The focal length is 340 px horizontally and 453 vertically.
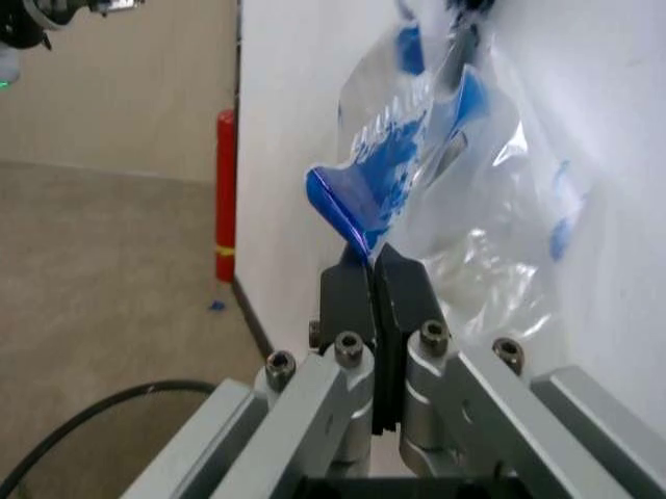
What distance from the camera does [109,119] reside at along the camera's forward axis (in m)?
1.87

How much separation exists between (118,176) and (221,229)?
3.871ft

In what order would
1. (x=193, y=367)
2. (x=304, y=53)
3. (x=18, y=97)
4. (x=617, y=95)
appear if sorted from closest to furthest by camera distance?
(x=617, y=95), (x=304, y=53), (x=193, y=367), (x=18, y=97)

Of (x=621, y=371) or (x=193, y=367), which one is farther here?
(x=193, y=367)

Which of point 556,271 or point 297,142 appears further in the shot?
point 297,142

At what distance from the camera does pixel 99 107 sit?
1836 millimetres

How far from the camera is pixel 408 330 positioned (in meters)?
0.09

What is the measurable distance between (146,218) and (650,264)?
1.65m

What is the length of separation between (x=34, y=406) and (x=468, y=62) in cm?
87.7

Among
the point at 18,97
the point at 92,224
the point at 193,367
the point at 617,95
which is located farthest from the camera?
the point at 18,97

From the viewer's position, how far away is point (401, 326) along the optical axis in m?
0.09

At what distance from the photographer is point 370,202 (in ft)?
0.42

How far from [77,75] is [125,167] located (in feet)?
1.34

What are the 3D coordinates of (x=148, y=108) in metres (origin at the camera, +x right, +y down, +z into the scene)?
(-1.032, -0.613, 1.906)

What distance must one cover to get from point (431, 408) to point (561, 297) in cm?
22.4

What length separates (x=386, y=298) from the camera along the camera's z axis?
0.10m

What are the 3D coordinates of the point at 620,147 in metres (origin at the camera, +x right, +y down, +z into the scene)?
(0.206, -0.056, 0.235)

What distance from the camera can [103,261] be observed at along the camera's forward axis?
3.790 ft

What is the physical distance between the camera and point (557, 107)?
0.27 m

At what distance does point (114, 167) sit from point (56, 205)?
542 mm

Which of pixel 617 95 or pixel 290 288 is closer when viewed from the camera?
pixel 617 95

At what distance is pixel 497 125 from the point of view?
0.28m

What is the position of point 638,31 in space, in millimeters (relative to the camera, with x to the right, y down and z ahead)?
(208, -111, 224)
